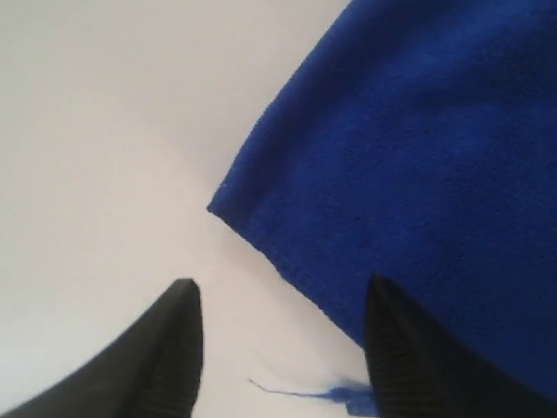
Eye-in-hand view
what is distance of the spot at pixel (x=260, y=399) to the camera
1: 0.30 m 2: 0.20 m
2
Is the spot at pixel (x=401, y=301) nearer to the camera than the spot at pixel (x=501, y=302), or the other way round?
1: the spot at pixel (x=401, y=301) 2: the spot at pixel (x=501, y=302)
1
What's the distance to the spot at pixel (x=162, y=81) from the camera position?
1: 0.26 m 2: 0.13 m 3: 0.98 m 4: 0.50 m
1
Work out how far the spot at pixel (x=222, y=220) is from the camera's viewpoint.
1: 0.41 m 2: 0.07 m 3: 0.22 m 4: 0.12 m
3
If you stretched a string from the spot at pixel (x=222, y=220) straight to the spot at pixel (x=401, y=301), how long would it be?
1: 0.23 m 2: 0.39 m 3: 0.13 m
3
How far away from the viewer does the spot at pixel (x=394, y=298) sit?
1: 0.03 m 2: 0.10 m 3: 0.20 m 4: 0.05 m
2
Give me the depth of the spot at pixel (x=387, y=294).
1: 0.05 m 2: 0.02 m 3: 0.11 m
3
